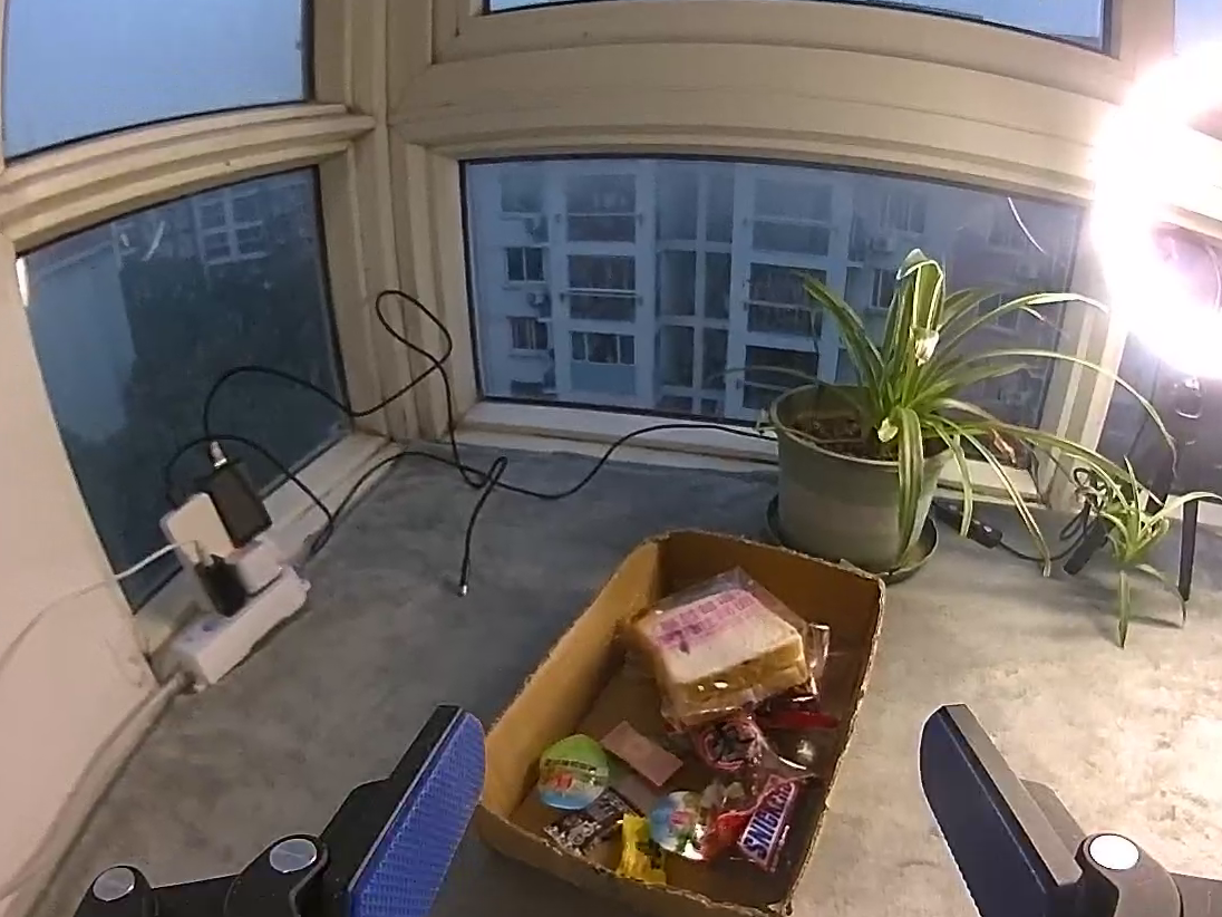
### The yellow candy and the small plant located at (1134,538): which one is nearer to the camera?
A) the yellow candy
B) the small plant
A) the yellow candy

### The bagged sandwich and the potted spider plant located at (861,482): which one is nearer to the camera?
A) the bagged sandwich
B) the potted spider plant
A) the bagged sandwich

### 0.13 m wide hole, the bagged sandwich pass or not
A) No
B) Yes
B) Yes

### For this image, determine the depth of the green egg-shaped snack.
A) 0.357 m
B) 0.191 m
C) 1.243 m
D) 0.666 m
A) 0.357 m

### Depth of the shallow cardboard box from the viewer?
A) 0.380 m
B) 0.591 m
A) 0.380 m

